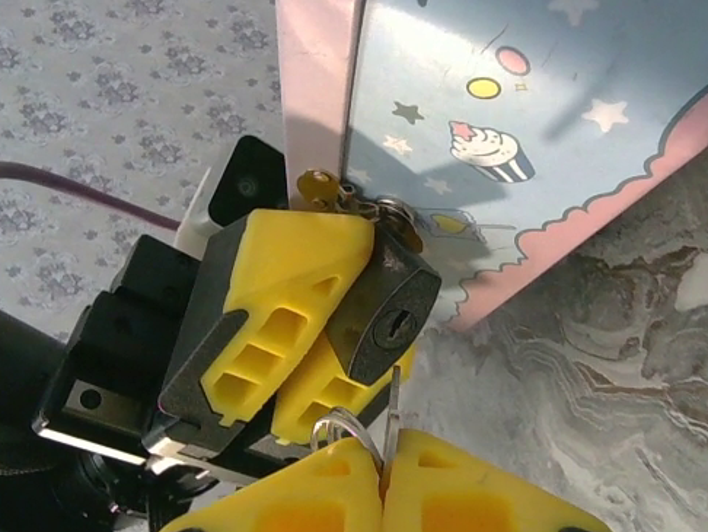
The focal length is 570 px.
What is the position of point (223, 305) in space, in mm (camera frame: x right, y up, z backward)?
(-33, -10, -145)

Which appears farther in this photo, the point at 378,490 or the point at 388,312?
the point at 388,312

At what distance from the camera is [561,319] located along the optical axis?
0.223m

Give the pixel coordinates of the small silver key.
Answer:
(391, 404)

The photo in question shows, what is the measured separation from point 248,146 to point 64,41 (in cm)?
56.6

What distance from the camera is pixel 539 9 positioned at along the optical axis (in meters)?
0.089

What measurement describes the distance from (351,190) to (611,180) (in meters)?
0.069

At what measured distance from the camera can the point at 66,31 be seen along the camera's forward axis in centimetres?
66.3

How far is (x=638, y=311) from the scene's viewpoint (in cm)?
18.3

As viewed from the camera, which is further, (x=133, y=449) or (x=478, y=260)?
(x=133, y=449)

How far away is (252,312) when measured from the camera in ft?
0.469

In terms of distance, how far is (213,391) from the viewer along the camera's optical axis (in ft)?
0.507

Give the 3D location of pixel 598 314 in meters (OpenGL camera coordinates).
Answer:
(0.088, -0.017, -0.202)

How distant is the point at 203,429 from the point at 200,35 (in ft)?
2.132

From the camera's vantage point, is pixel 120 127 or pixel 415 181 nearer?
pixel 415 181

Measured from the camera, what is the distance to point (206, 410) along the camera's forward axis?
157 millimetres

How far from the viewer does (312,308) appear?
0.145 meters

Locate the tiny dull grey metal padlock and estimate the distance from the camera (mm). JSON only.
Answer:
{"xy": [388, 314], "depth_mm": 132}

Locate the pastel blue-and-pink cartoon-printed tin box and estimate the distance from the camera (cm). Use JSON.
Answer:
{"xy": [564, 61], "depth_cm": 9.1}

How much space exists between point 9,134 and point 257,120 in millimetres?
275
